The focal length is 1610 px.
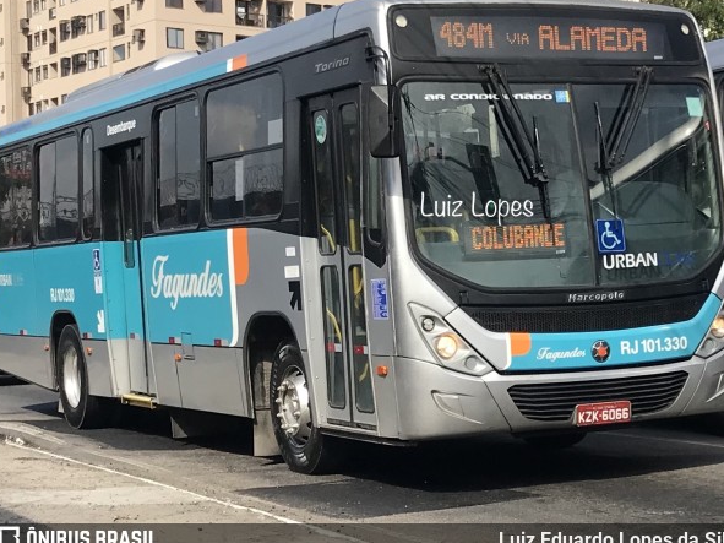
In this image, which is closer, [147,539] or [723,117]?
[147,539]

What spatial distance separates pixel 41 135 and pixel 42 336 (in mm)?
2251

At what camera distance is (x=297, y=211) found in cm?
1176

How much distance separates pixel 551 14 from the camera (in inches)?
439

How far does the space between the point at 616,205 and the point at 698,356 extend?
1.19m

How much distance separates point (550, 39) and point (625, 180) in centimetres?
111

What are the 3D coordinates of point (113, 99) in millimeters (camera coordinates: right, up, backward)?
(-2462, 1698, -15937)

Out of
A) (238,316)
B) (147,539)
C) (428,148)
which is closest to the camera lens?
(147,539)

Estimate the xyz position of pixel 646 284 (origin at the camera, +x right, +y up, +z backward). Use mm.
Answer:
(1916, -91, -10850)

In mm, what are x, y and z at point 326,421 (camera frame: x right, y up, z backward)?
(-254, -1070, -11526)

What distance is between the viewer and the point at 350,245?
11.0 meters

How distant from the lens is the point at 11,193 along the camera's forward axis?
19019 mm

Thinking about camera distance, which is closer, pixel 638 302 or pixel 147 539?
pixel 147 539

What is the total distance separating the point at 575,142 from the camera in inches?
425

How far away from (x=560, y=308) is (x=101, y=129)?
708 cm

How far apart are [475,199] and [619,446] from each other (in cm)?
375

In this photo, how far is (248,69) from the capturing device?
12.8 meters

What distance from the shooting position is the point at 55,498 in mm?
10685

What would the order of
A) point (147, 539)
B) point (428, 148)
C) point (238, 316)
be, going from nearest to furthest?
point (147, 539)
point (428, 148)
point (238, 316)

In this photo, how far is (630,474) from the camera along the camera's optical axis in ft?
37.6

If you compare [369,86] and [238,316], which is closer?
[369,86]

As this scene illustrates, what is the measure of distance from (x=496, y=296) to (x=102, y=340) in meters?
6.74

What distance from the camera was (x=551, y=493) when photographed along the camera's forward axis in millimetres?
10720
